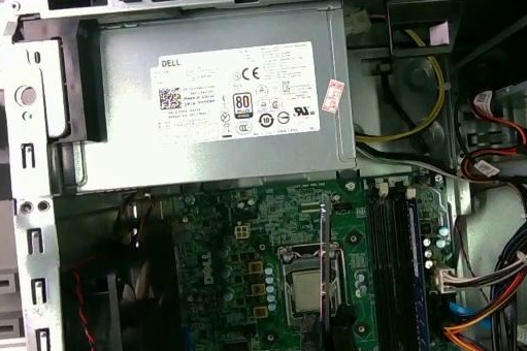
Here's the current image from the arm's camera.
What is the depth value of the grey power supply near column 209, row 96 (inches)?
7.6 inches
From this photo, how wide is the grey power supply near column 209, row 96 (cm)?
8.0 centimeters
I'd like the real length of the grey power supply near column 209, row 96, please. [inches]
4.5 inches
